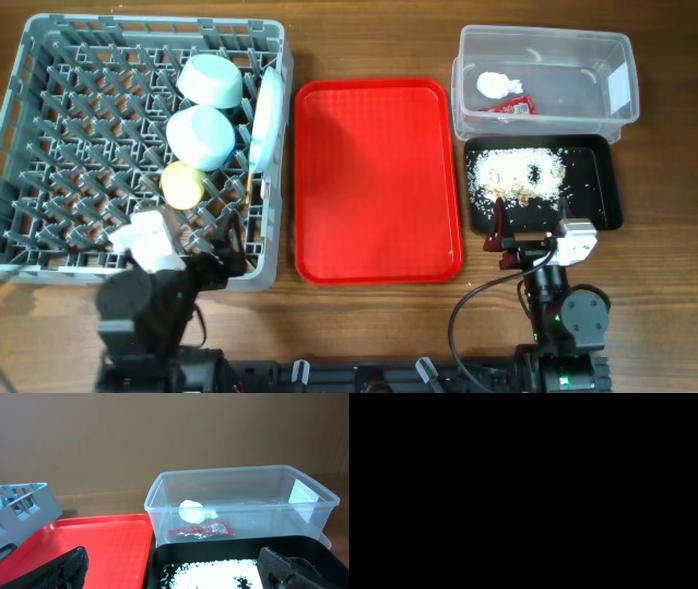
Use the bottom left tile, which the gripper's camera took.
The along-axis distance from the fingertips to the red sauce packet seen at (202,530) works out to 181 millimetres.
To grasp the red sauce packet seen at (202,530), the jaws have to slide right.
